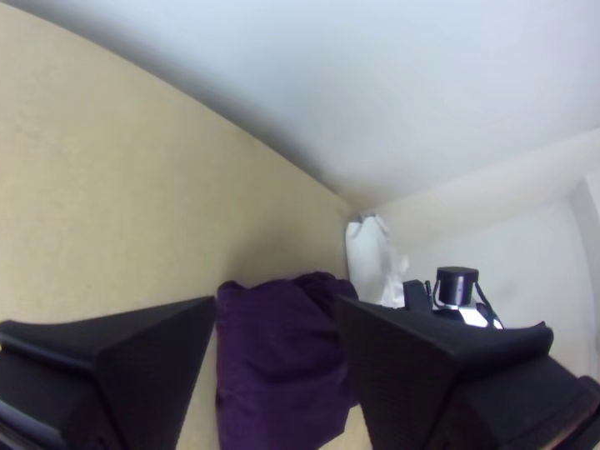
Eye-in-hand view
Pixel 345,221 has a depth from the camera of 652 millimetres.
The distance from the camera to pixel 431,72 is 540 millimetres.
Checking pixel 459,120 against pixel 344,397, the one with less depth is pixel 344,397.
In this image, the depth of pixel 86,138 is roughly 195 millimetres.
Pixel 424,218 has a depth from the camera of 1402 millimetres.
Pixel 157,193 lies at roughly 252 millimetres from the camera.
